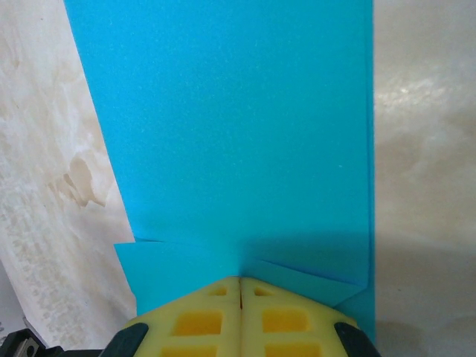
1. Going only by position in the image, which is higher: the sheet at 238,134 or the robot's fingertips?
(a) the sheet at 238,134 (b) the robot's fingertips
a
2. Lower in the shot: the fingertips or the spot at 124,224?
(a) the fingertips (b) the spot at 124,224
a
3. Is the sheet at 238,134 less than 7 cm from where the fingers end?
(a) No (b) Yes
b
